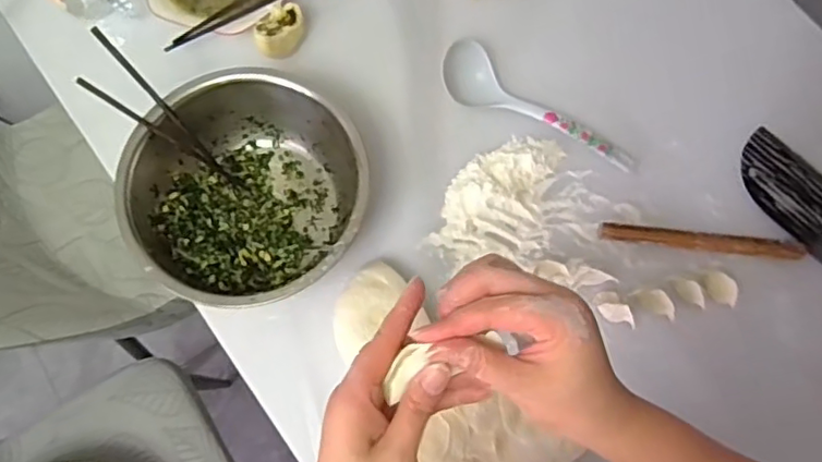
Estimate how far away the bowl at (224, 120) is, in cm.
72.6
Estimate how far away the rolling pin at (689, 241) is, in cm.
74.5
